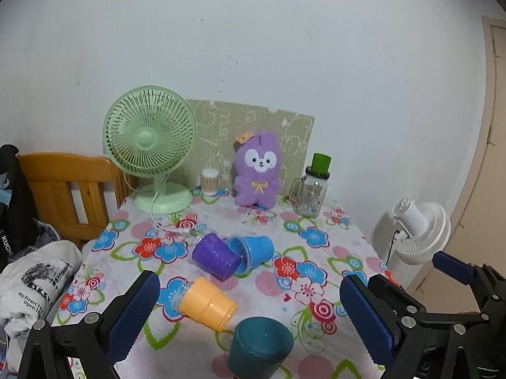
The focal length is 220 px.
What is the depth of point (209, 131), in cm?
61.7
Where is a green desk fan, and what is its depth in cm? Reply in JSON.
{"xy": [149, 127], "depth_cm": 38.9}
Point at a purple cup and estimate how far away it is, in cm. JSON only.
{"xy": [211, 254], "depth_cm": 36.7}
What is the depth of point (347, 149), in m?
0.686
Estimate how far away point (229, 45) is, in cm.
48.7
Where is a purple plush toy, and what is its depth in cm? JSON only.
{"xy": [259, 157], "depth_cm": 59.9}
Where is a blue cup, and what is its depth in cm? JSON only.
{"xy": [263, 342], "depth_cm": 18.7}
